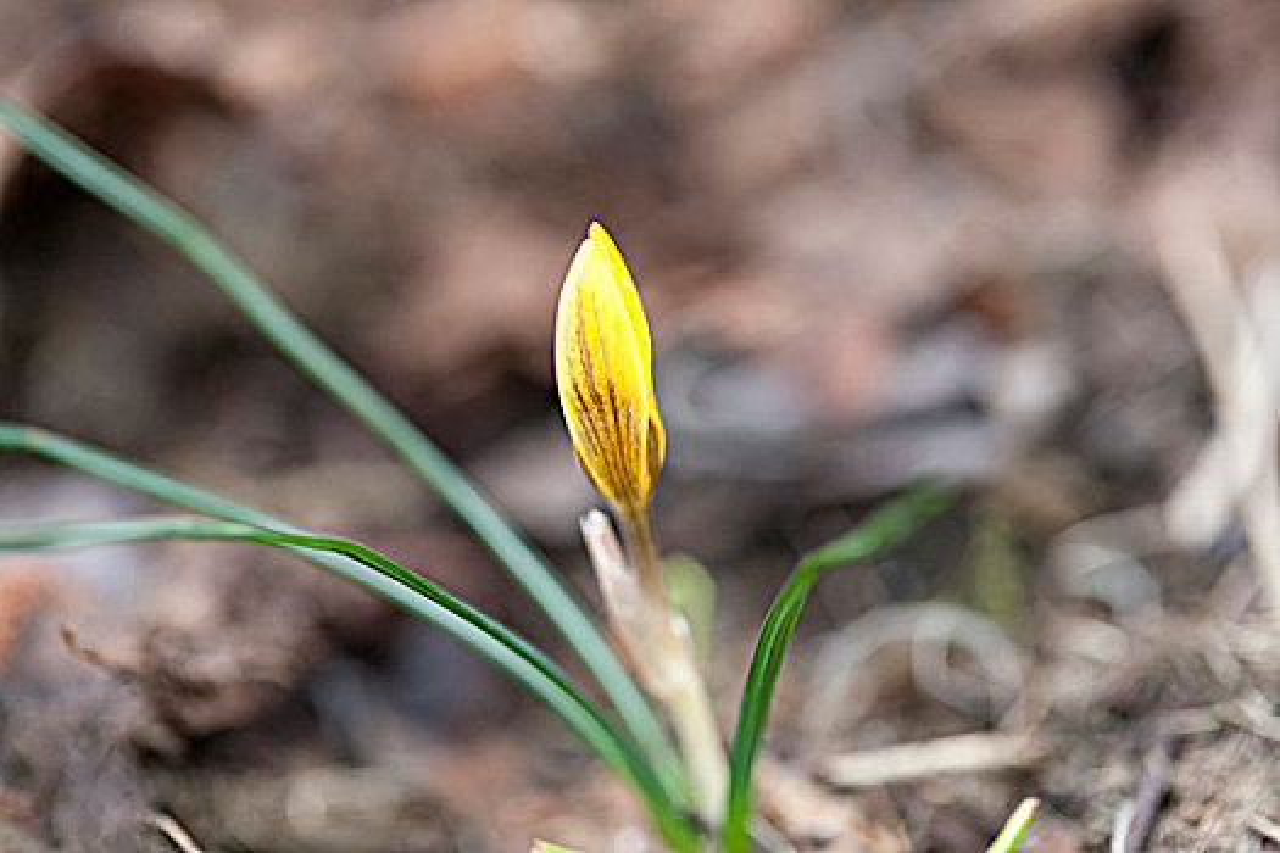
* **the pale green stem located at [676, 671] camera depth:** 20.8 cm.
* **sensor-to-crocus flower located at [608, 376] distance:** 17.9 cm.
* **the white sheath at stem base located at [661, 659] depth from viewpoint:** 20.7 cm.
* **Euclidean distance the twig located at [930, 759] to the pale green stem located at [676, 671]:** 3.6 cm.
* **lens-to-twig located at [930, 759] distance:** 22.2 cm.
